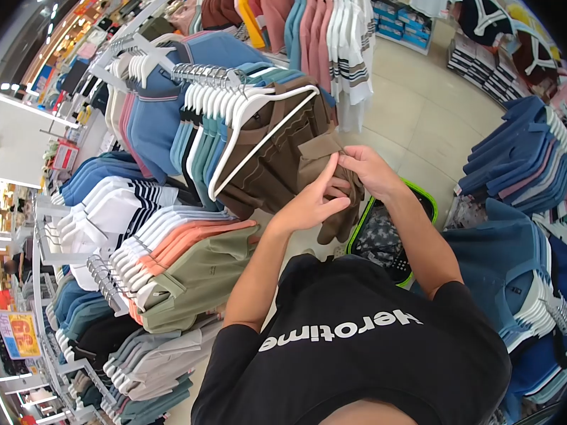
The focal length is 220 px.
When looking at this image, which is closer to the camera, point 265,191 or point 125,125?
point 125,125

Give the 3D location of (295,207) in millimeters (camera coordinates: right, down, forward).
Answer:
(19, -9, 363)

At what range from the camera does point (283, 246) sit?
1.270 ft

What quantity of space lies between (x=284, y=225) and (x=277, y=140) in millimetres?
346

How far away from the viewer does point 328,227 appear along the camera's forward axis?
0.543m

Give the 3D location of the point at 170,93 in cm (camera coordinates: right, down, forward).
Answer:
(-30.0, -32.9, 46.8)

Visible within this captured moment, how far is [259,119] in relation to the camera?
0.512 metres

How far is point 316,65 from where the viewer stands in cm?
68.2

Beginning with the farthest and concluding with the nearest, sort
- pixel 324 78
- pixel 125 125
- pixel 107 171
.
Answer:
pixel 324 78 → pixel 107 171 → pixel 125 125

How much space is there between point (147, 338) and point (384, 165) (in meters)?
0.940

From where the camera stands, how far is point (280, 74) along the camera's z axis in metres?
0.514

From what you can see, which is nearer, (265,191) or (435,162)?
(265,191)

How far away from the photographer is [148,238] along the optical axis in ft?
1.757

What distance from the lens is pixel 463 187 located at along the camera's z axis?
2.986ft

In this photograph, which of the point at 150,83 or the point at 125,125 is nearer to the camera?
the point at 150,83

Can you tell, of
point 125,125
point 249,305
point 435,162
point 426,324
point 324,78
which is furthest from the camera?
point 435,162

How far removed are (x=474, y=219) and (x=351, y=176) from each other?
138.6 cm

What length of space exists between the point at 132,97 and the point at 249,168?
0.409m

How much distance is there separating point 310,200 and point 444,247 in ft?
0.882

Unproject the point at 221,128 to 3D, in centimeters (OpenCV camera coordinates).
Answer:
(-14.3, -19.8, 46.7)

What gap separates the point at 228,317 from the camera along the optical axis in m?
0.378

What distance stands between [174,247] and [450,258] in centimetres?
64.1

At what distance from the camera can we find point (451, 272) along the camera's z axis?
303 millimetres
